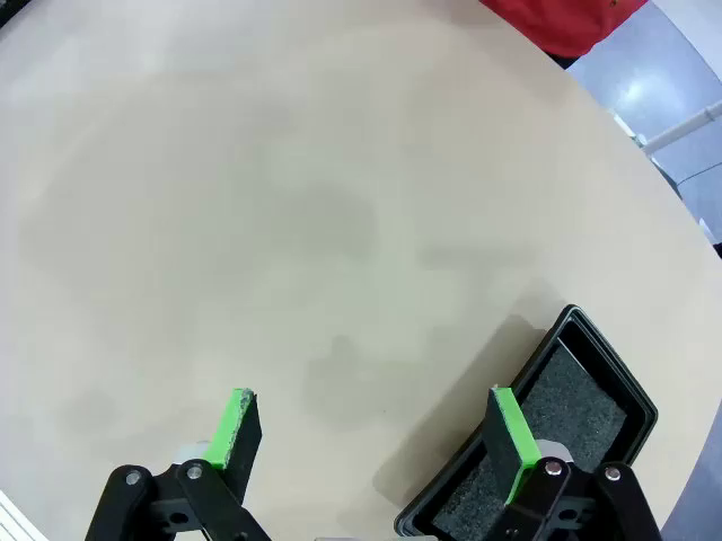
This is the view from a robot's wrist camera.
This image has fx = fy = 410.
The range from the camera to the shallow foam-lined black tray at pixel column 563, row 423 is 10.2 inches.
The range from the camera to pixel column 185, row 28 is 10.5 inches.
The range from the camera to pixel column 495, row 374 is 10.5 inches.
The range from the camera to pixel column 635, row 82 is 52.9 inches.
